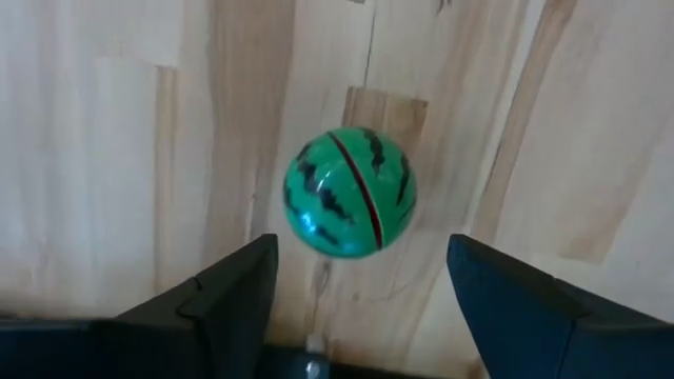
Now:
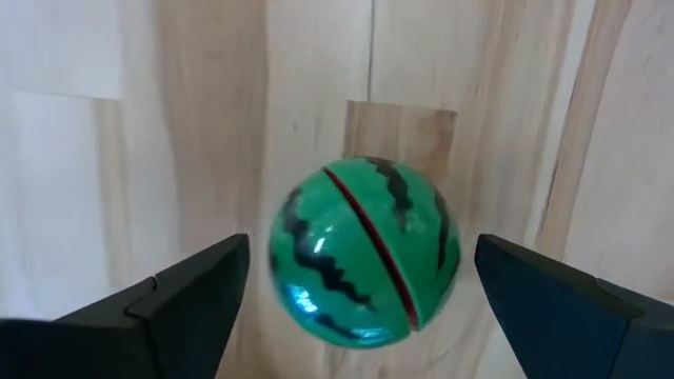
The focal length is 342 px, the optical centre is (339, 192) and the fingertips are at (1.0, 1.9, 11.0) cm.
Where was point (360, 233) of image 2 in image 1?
[350, 175]
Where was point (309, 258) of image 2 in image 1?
[315, 189]
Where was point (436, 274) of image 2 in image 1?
[398, 208]
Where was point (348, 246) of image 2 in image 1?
[340, 183]
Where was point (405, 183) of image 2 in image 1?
[381, 146]
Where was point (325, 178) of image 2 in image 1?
[329, 139]
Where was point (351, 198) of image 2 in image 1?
[346, 153]
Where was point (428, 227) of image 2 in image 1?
[395, 176]
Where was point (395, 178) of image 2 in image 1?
[375, 142]
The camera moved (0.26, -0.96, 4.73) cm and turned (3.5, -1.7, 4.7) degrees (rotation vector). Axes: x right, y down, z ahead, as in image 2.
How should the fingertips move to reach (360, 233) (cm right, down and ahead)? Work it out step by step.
Same point in image 1: (350, 175)
Lens distortion: small
With the camera's turn undone = (350, 175) rotated by (-3.5, 1.7, -4.7) degrees = (360, 195)
Shift in y = 195 − 233 = -38 px
Pixels from centre = 195 − 192 = 3 px
Depth = (focal length × move down − pixels from centre × move ahead) / shift = (342 × (-0.96) − 3 × 4.73) / (-38) = (-328.32 − 14.19) / (-38) = -342.51 / (-38) = 9.0 cm
Right of the camera = (x − centre x) × depth / focal length = (360 − 339) × 9.0 / 342 = 0.6 cm
Down from the camera = (y − centre y) × depth / focal length = (233 − 192) × 9.0 / 342 = 1.1 cm
From the fingertips = (right, down, depth) − fingertips = (0.6, 1.1, 9.0) − (1.0, 1.9, 11.0) = (-0.4, -0.8, -2.0) cm
Between the fingers? maybe
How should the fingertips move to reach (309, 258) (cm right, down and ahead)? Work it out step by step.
Same point in image 1: (315, 189)
Lens distortion: small
With the camera's turn undone = (315, 189) rotated by (-3.5, 1.7, -4.7) degrees = (326, 211)
Shift in y = 211 − 258 = -47 px
Pixels from centre = 211 − 192 = 19 px
Depth = (focal length × move down − pixels from centre × move ahead) / shift = (342 × (-0.96) − 19 × 4.73) / (-47) = (-328.32 − 89.87) / (-47) = -418.19 / (-47) = 8.9 cm
Right of the camera = (x − centre x) × depth / focal length = (309 − 339) × 8.9 / 342 = -0.8 cm
Down from the camera = (y − centre y) × depth / focal length = (258 − 192) × 8.9 / 342 = 1.7 cm
From the fingertips = (right, down, depth) − fingertips = (-0.8, 1.7, 8.9) − (1.0, 1.9, 11.0) = (-1.8, -0.2, -2.1) cm
Between the fingers? yes
